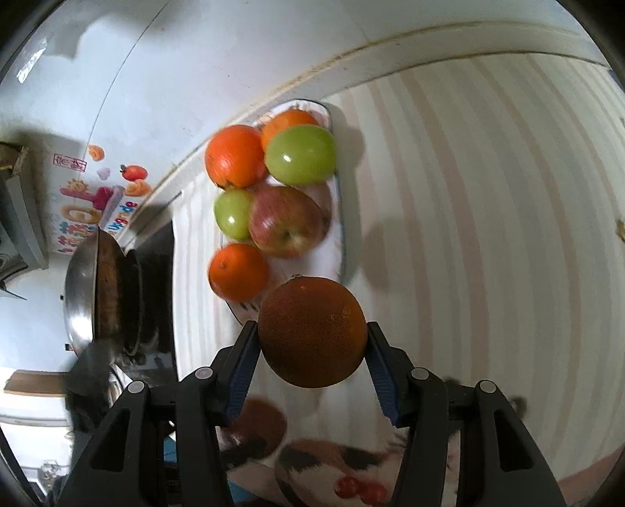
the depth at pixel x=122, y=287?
Depth: 33.8 centimeters.
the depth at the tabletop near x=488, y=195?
Depth: 15.2 centimeters.
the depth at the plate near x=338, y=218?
Depth: 20.1 centimeters.
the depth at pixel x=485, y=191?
Depth: 15.4 centimeters.
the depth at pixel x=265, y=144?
Depth: 22.6 centimeters.
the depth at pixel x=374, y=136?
Depth: 21.5 centimeters.
